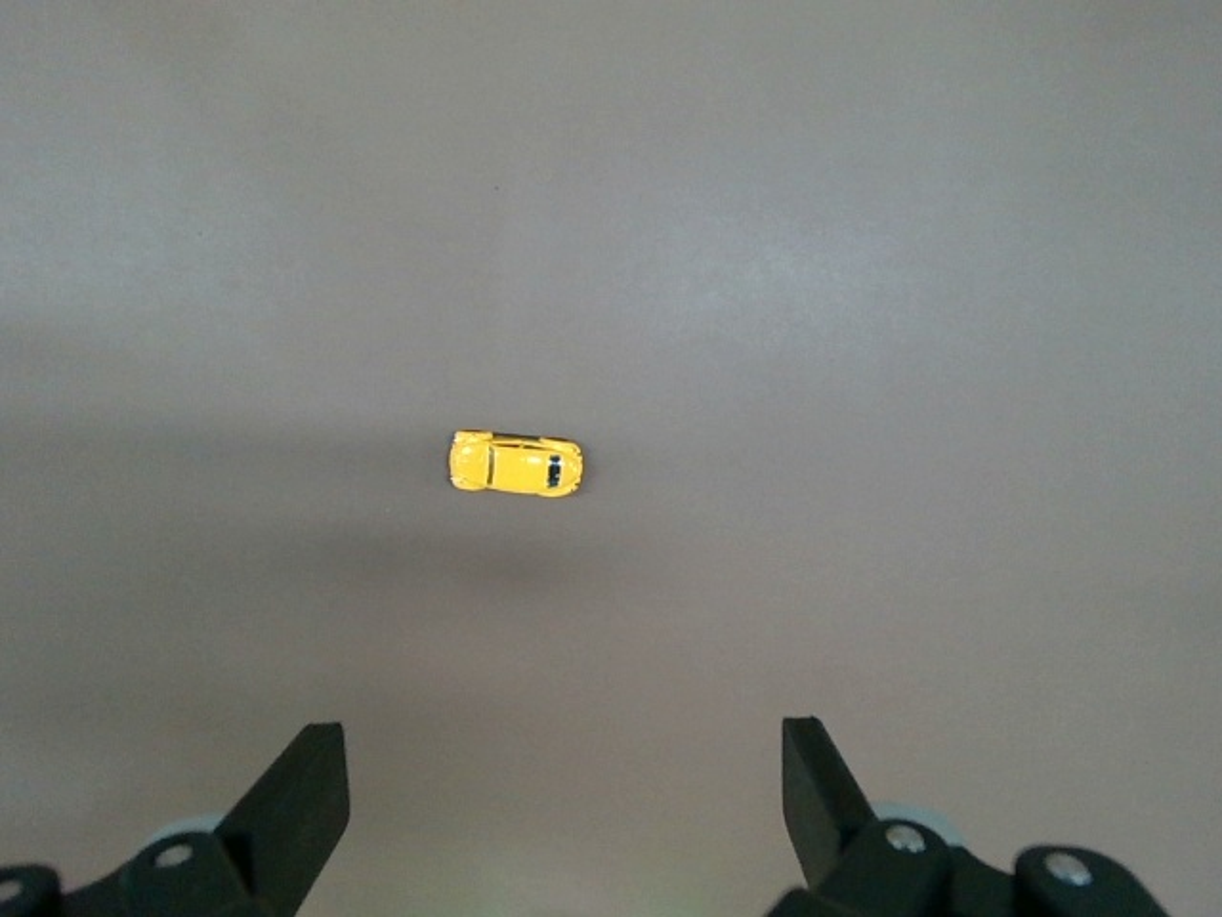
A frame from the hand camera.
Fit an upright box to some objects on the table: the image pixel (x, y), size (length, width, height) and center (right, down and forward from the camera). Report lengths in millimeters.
yellow toy car: [478, 459]; [101, 45, 38]; [-74, 2, 589] mm

